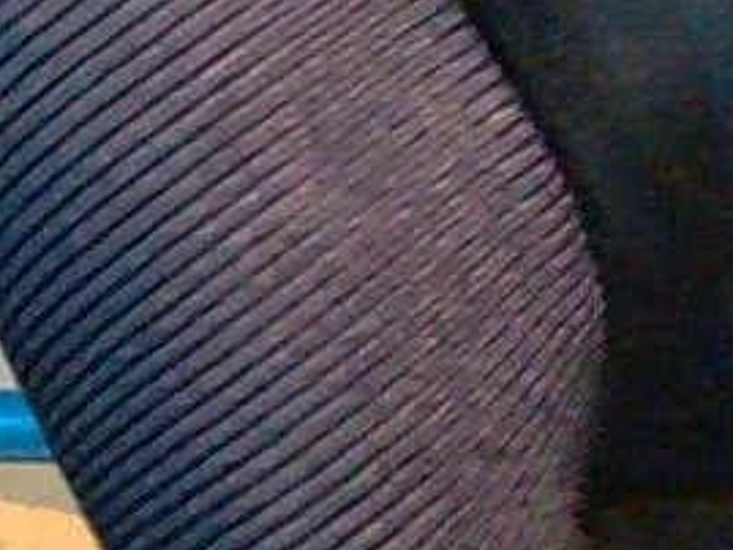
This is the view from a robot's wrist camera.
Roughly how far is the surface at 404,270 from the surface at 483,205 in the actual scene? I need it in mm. 8 mm
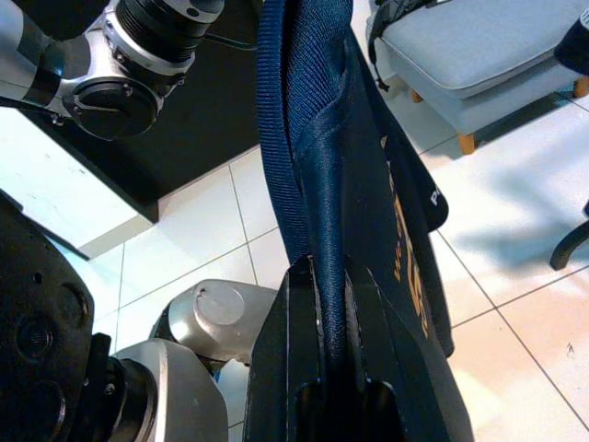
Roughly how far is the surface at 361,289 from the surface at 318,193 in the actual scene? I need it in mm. 24 mm
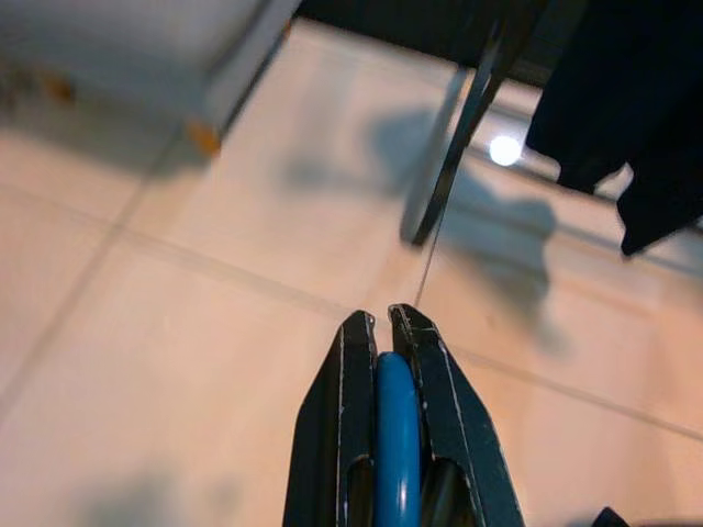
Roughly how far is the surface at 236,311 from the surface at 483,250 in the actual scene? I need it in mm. 474 mm
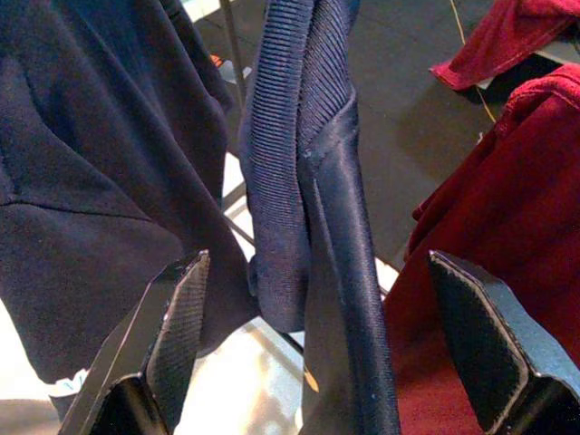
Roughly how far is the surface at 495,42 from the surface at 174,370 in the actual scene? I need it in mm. 1218 mm
